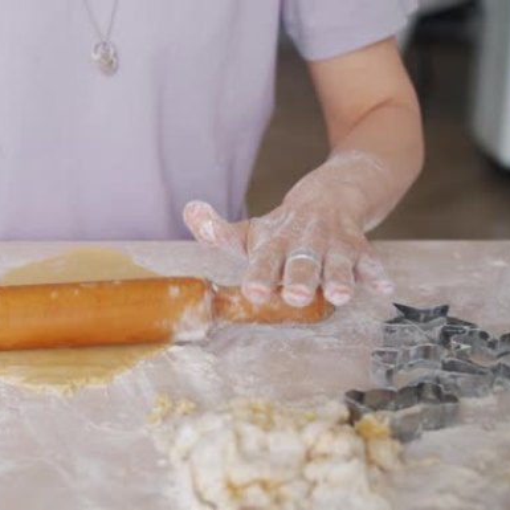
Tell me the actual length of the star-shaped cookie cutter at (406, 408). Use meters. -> 0.08 m.
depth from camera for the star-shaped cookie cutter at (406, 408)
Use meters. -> 1.15 m.
